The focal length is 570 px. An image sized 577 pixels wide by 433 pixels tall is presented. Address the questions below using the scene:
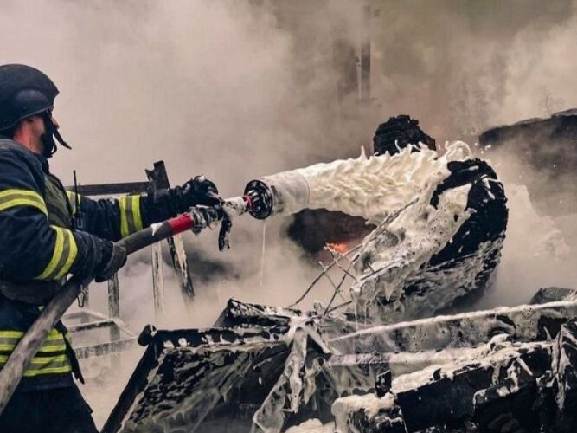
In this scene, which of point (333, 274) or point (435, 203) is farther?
point (333, 274)

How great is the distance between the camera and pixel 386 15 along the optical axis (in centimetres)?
1017

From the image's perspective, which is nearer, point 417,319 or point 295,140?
point 417,319

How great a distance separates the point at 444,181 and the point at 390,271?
2.38 feet

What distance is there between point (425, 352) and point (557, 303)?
741mm

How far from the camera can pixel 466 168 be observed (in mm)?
3761

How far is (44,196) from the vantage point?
78.1 inches

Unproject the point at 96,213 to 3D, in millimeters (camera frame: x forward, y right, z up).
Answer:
(2567, -890, 14)

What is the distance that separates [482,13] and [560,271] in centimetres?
633

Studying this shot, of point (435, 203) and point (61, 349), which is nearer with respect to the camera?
point (61, 349)

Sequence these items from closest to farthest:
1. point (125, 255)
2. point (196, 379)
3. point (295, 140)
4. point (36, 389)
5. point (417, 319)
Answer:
point (36, 389), point (125, 255), point (196, 379), point (417, 319), point (295, 140)

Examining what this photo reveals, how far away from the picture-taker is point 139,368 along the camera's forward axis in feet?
8.43

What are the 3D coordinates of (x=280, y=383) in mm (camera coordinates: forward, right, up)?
(3002, -44, -883)

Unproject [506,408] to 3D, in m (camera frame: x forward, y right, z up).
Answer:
(2.13, 0.79, -0.70)

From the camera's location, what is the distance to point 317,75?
1072 cm

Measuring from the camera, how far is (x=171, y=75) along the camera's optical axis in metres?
9.17

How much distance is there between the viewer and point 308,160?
423 inches

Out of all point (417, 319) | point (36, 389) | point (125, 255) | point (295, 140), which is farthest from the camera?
point (295, 140)

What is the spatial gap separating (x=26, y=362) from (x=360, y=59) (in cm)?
982

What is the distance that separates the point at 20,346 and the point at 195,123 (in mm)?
8106

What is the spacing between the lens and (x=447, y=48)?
1059 centimetres

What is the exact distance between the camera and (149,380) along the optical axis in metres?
2.56

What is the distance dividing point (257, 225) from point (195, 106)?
2316 millimetres
